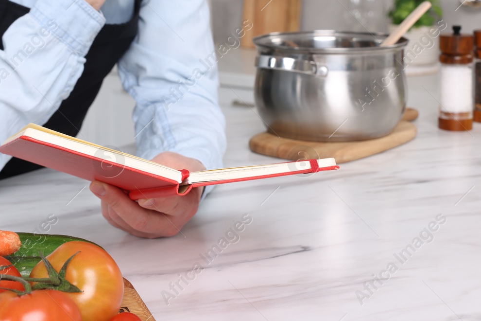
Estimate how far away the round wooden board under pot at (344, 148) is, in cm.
120.5
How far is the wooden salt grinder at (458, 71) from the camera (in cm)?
136.8
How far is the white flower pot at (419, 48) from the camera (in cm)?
236.5
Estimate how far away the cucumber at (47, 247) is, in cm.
66.9
